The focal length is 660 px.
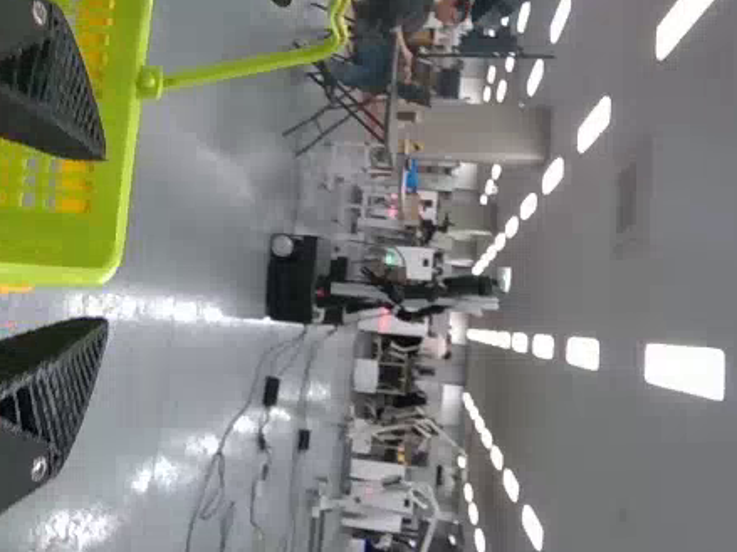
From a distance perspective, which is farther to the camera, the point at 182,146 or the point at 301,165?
the point at 301,165

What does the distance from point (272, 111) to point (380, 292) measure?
4.551 feet

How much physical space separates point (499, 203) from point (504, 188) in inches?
8.89

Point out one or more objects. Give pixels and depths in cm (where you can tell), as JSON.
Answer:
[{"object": "handles", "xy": [245, 67]}, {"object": "basket", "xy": [104, 249], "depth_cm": 40.6}]

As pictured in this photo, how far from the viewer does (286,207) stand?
4752mm

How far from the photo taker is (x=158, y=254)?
2.649 metres

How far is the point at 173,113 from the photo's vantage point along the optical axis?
2678 mm

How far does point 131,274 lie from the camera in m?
2.421

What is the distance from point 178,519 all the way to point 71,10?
3.144 metres

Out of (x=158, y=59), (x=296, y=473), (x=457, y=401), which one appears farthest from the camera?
(x=457, y=401)

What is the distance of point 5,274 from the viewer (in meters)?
0.313

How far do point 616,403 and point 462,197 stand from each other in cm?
420.3

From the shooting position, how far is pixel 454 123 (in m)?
8.028

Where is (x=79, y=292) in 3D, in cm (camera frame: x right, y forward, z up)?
(-91.8, 206.6, -5.4)

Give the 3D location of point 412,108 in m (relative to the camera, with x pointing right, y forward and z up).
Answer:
(0.347, 5.259, 1.351)

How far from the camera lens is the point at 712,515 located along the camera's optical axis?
369.3 cm

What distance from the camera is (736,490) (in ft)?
11.377

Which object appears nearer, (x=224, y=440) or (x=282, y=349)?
(x=224, y=440)
